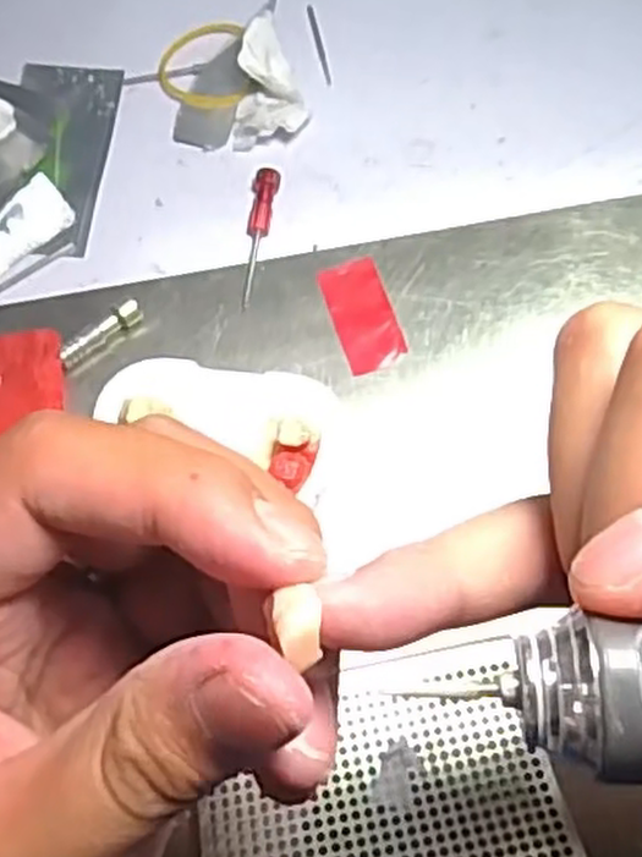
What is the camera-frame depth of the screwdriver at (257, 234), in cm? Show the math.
Edges: (270, 167), (242, 307)
Physical size parallel to the image plane ≈ 5.3 cm
Size in the image = √((270 - 242)² + (307 - 167)²) = 143 px
Focal length ≈ 900 px
Distance from the camera = focal length · physical size / size in the image = 900 · 5.3 / 143 = 33.4 cm
